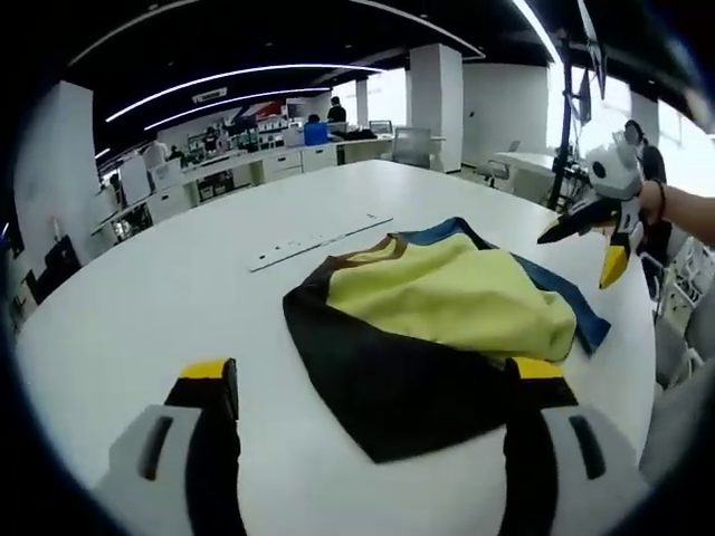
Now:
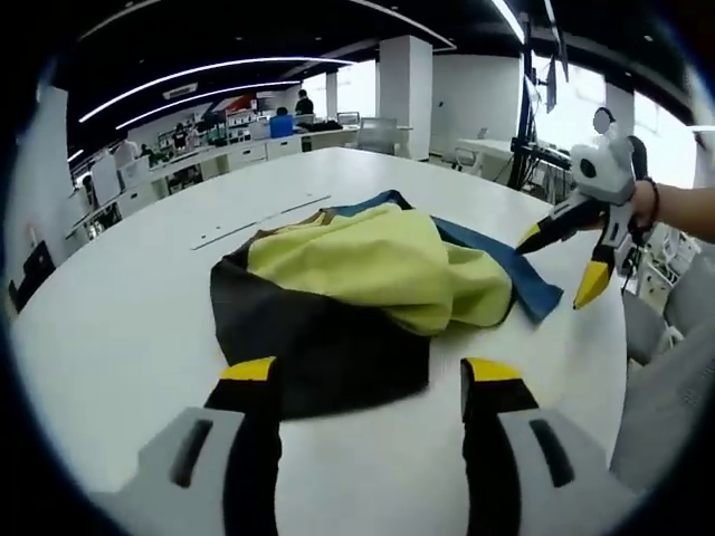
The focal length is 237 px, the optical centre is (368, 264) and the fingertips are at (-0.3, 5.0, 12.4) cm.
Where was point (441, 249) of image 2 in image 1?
[538, 297]
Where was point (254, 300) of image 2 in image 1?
[345, 340]
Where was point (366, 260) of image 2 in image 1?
[469, 306]
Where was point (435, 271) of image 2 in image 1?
[531, 319]
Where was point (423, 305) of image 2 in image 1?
[518, 350]
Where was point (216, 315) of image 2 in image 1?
[301, 351]
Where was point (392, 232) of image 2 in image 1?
[495, 281]
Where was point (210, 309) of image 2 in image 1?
[290, 343]
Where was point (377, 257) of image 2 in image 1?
[478, 303]
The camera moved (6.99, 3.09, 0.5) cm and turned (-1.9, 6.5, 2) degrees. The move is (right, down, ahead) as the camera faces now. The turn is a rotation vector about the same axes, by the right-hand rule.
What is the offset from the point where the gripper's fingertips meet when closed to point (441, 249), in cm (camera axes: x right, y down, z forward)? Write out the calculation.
In image 1: (538, 297)
Lens distortion: too large to triangulate
Depth ≈ 16.5 cm
Right of the camera ≈ 5.3 cm
Down from the camera ≈ -1.1 cm
From the fingertips = (right, down, depth) - fingertips = (5.3, -1.1, 16.5) - (-0.3, 5.0, 12.4) = (5.6, -6.1, 4.1) cm
Is that point where the fingertips would close? no
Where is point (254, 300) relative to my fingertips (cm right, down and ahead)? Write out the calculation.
In image 1: (345, 340)
Lens distortion: too large to triangulate
Depth ≈ 19.6 cm
Right of the camera ≈ -10.4 cm
Down from the camera ≈ 3.3 cm
From the fingertips = (right, down, depth) - fingertips = (-10.4, 3.3, 19.6) - (-0.3, 5.0, 12.4) = (-10.1, -1.7, 7.2) cm
Is that point where the fingertips would close? no
